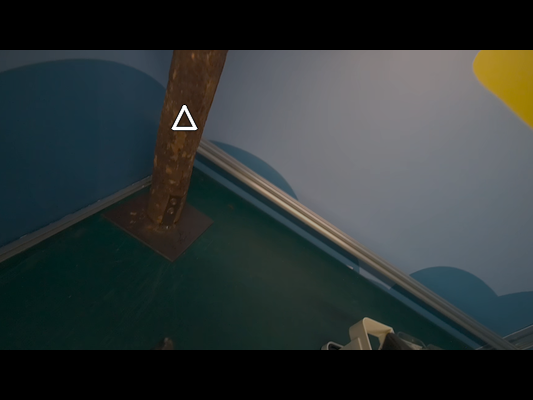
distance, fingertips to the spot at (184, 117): 26.1 cm
